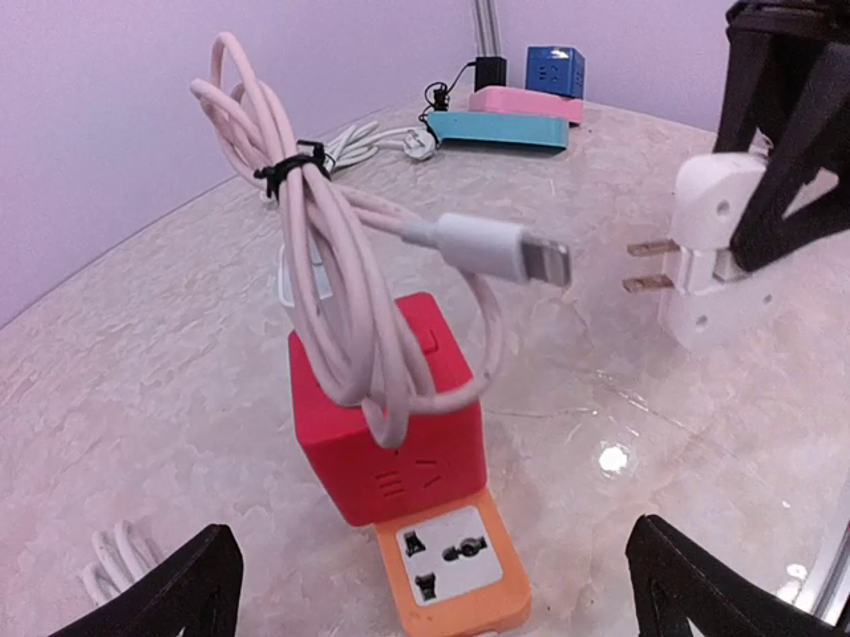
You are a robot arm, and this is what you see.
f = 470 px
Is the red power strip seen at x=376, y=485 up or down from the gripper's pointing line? Down
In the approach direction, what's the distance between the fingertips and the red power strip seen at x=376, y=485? About 0.051 meters
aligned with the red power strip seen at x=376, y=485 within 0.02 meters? No
